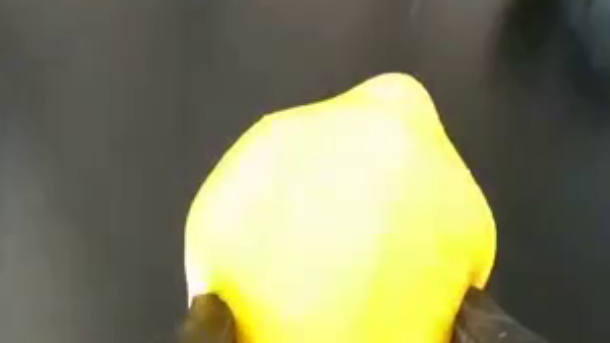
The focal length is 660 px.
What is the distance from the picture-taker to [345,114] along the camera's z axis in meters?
0.109

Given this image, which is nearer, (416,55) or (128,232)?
(128,232)

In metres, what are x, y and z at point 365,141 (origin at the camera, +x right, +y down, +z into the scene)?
(0.009, -0.005, 0.105)

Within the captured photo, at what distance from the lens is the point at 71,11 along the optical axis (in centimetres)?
21.1

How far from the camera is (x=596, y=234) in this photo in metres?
0.227

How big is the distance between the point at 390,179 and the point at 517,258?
12.6 cm

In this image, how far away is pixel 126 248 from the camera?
17.3 centimetres

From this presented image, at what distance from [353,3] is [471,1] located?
54mm

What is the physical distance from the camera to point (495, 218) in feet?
0.713

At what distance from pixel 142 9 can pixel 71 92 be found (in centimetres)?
4.3

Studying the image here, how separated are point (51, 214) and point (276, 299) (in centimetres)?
10.2

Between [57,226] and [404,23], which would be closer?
[57,226]

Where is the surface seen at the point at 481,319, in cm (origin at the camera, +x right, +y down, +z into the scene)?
(2.5, 2.1, 9.2)

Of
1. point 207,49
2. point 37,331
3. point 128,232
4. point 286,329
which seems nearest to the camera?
point 286,329

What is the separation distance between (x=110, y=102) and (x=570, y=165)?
162mm

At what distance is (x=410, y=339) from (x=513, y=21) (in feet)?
0.702

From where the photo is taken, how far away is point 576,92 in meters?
0.264

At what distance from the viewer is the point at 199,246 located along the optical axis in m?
0.104

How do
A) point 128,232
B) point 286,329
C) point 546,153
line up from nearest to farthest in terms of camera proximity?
1. point 286,329
2. point 128,232
3. point 546,153

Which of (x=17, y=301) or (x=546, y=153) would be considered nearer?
(x=17, y=301)

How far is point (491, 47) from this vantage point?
0.262 metres

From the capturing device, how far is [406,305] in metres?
0.093

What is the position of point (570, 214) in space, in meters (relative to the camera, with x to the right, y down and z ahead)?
(0.091, 0.015, 0.229)
